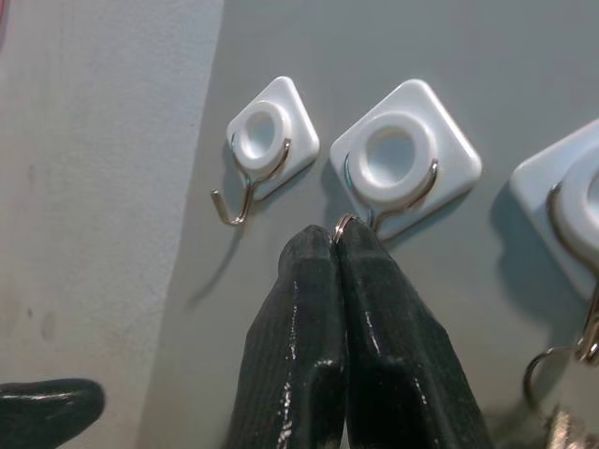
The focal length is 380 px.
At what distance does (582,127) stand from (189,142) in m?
0.178

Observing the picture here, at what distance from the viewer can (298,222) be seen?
15.8 centimetres

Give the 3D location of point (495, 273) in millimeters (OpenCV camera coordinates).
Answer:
(58, 16, 110)

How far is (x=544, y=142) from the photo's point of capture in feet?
0.333

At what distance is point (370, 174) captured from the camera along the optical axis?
0.125m

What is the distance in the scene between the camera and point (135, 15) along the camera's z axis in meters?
0.257

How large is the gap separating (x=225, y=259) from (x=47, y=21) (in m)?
0.335

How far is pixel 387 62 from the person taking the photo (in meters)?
0.135

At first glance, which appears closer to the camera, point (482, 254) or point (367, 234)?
point (367, 234)

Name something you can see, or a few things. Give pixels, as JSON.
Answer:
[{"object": "key ring", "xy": [343, 223]}]

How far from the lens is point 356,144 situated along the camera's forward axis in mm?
128

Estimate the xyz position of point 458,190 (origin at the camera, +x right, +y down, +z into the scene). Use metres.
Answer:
(0.047, -0.009, 0.111)

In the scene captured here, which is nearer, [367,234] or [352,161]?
[367,234]

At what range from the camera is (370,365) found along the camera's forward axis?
60mm

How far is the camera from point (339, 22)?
0.488 ft

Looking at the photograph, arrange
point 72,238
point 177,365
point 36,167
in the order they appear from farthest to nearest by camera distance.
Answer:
point 36,167, point 72,238, point 177,365

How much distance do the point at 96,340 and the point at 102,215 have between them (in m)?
0.087

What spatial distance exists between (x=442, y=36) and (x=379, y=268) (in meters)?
0.091
